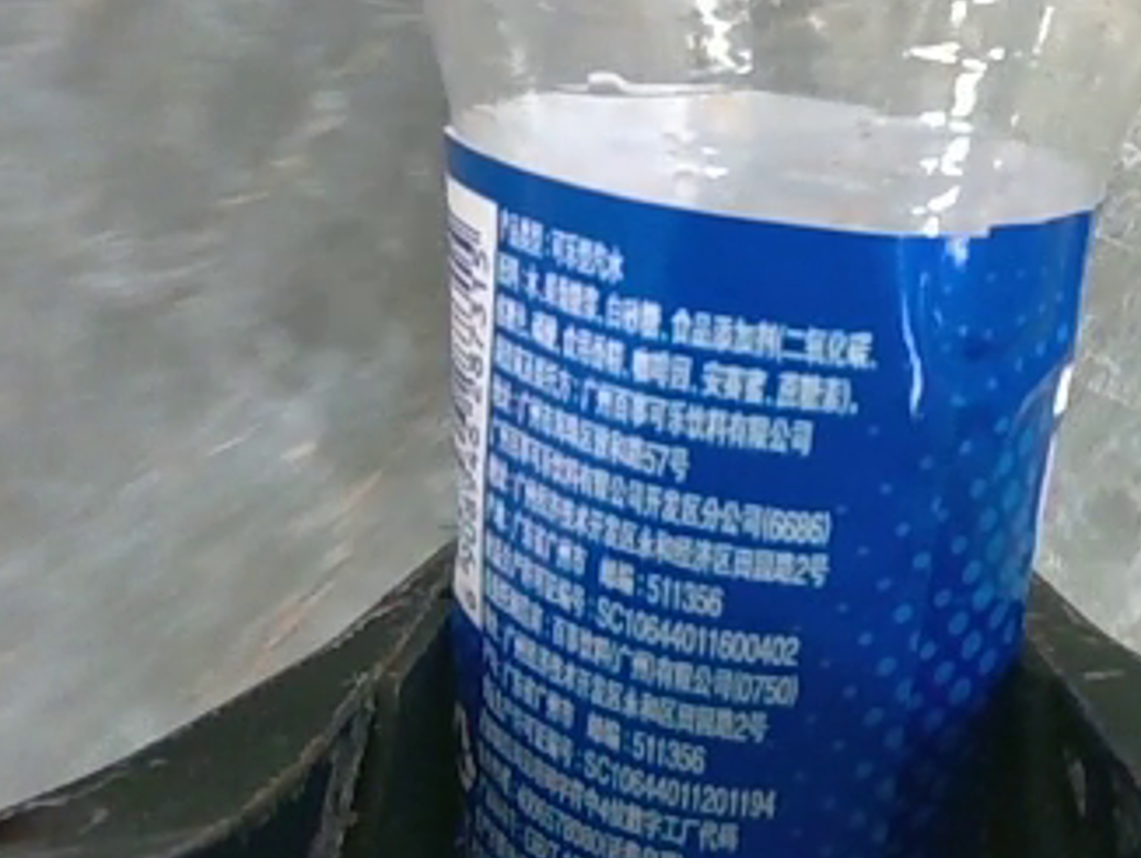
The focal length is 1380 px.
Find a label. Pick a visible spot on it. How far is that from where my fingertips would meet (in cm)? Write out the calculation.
Where the fingertips would meet: at (719, 557), depth ≈ 14.9 cm
Label: at (754, 443), depth ≈ 8.9 cm
Forward = object depth − fingertip depth = 8.9 − 14.9 = -6.0 cm
Right of the fingertips ≈ 0.3 cm
Down from the fingertips ≈ -1.5 cm
Distance = √(forward² + right² + down²) = √((-6.0)² + 0.3² + (-1.5)²) = 6.2 cm
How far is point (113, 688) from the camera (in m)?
0.232
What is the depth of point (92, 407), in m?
0.219
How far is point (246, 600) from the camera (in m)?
0.229
